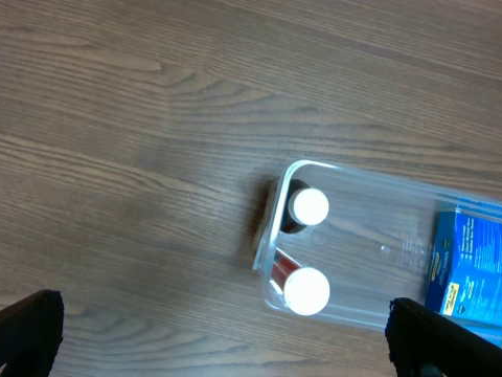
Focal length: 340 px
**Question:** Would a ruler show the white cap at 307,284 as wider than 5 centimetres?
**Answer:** No.

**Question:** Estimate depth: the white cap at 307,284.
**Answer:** I'd say 24.5 centimetres.

